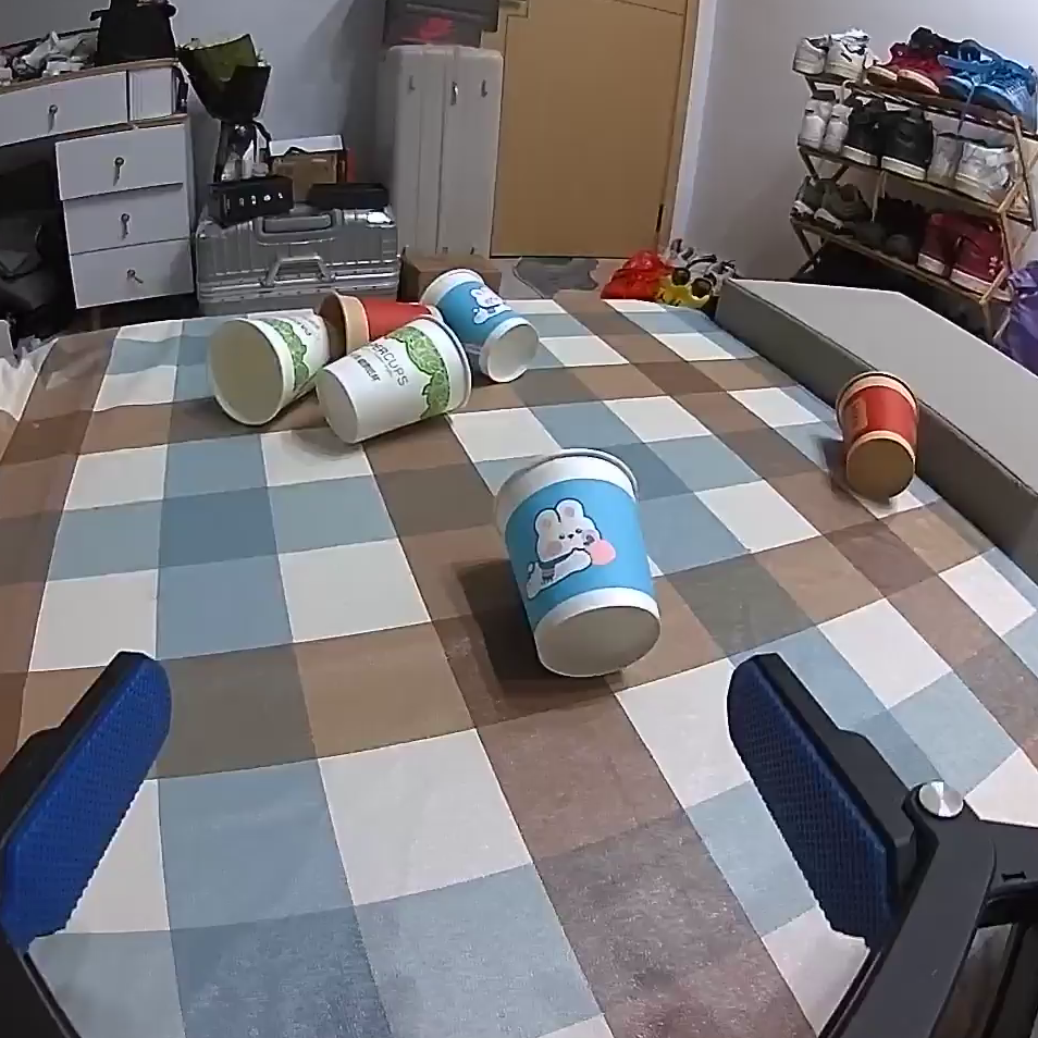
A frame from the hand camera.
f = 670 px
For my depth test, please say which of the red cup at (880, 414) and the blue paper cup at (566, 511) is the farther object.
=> The red cup
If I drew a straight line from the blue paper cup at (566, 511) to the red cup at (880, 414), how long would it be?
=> 29.5 centimeters
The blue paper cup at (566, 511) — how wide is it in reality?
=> 5.5 centimeters
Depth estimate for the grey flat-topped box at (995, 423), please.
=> 42.6 centimeters
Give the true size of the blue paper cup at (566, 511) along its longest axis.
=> 9.8 centimeters
